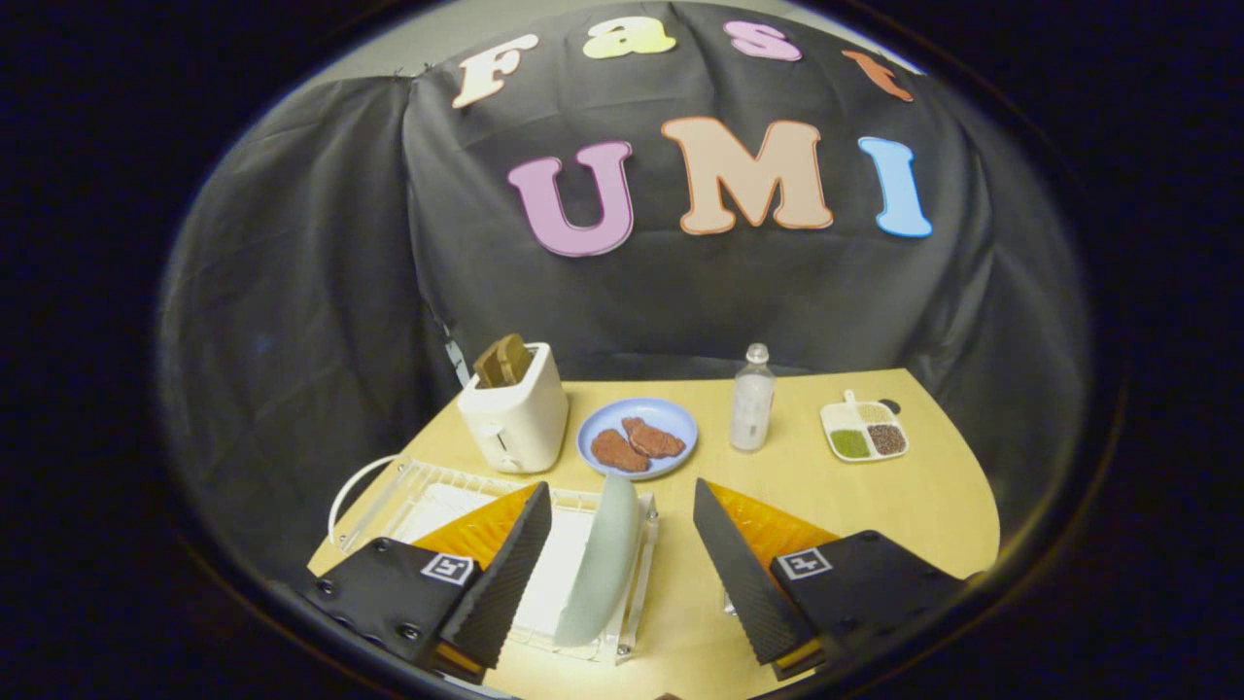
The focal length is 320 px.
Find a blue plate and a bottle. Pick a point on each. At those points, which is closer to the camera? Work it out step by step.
Blue plate: at (663, 414), depth ≈ 58.5 cm
Bottle: at (753, 380), depth ≈ 42.1 cm
Comparison: 42.1 < 58.5
Answer: bottle
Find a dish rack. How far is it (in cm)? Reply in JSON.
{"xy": [438, 492], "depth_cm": 43.1}
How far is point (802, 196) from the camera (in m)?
0.527
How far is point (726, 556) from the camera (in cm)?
9.1
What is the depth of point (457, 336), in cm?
90.4
